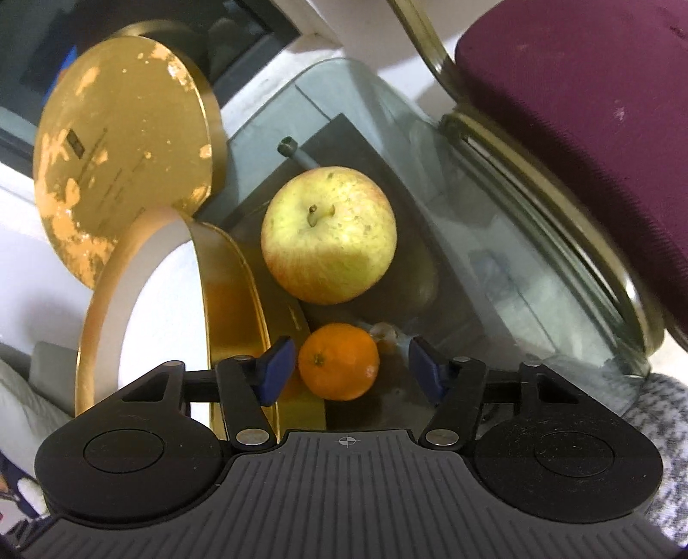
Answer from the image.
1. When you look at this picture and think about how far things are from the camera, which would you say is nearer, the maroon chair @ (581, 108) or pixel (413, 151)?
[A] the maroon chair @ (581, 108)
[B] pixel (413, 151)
A
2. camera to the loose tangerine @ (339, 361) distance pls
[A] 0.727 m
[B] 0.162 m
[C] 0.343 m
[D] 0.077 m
B
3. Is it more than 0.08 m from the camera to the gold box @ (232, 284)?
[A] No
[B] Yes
B
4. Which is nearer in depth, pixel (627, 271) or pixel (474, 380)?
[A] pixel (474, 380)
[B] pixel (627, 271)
A
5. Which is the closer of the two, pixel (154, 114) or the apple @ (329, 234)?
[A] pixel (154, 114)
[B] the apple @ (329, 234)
B
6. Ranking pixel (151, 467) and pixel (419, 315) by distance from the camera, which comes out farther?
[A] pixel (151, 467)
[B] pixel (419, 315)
B
